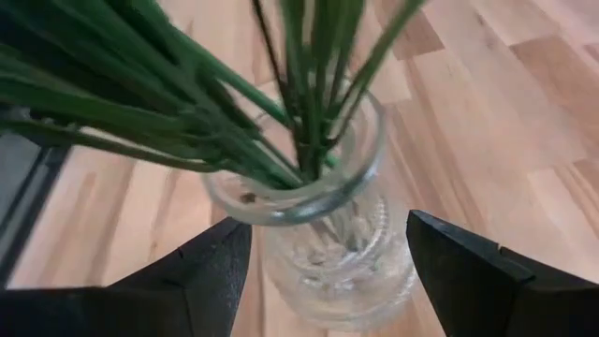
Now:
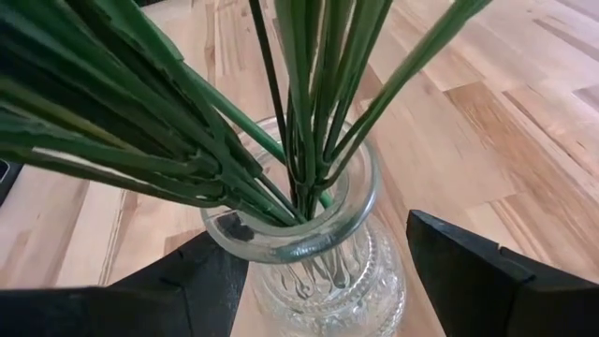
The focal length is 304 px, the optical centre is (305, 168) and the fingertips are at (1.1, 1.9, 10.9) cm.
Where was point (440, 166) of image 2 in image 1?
[499, 126]
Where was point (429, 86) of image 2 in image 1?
[492, 40]
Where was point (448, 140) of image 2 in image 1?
[510, 99]
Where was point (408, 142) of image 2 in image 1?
[464, 101]
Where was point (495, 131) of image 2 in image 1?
[569, 89]
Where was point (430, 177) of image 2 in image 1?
[485, 138]
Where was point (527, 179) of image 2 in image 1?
out of view
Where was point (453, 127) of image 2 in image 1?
[517, 85]
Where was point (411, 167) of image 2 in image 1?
[465, 126]
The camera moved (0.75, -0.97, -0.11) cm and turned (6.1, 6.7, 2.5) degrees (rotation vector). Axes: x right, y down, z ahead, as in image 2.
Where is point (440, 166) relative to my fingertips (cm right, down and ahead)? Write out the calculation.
Match in image 1: (499, 126)
Lens distortion: small
Without the rotation = (499, 126) rotated by (-6.1, -6.7, -2.5) degrees = (450, 153)
Shift in y = 153 − 166 = -13 px
Pixels from centre = 153 − 168 = -15 px
Depth = (focal length × move down − pixels from centre × move ahead) / shift = (304 × (-0.97) − (-15) × (-0.11)) / (-13) = (-294.88 − 1.65) / (-13) = -296.53 / (-13) = 22.8 cm
Right of the camera = (x − centre x) × depth / focal length = (440 − 305) × 22.8 / 304 = 10.1 cm
Down from the camera = (y − centre y) × depth / focal length = (166 − 168) × 22.8 / 304 = -0.1 cm
Offset = (right, down, depth) − fingertips = (10.1, -0.1, 22.8) − (1.1, 1.9, 10.9) = (9.0, -2.0, 11.9) cm
If I closed now, would that point be between the fingertips? no
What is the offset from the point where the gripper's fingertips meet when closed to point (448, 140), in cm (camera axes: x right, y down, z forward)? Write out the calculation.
Match in image 1: (510, 99)
Lens distortion: small
Without the rotation = (510, 99) rotated by (-6.1, -6.7, -2.5) degrees = (456, 128)
Shift in y = 128 − 140 = -12 px
Pixels from centre = 128 − 168 = -40 px
Depth = (focal length × move down − pixels from centre × move ahead) / shift = (304 × (-0.97) − (-40) × (-0.11)) / (-12) = (-294.88 − 4.4) / (-12) = -299.28 / (-12) = 24.9 cm
Right of the camera = (x − centre x) × depth / focal length = (448 − 305) × 24.9 / 304 = 11.7 cm
Down from the camera = (y − centre y) × depth / focal length = (140 − 168) × 24.9 / 304 = -2.3 cm
Offset = (right, down, depth) − fingertips = (11.7, -2.3, 24.9) − (1.1, 1.9, 10.9) = (10.6, -4.2, 14.0) cm
If I closed now, would that point be between the fingertips? no
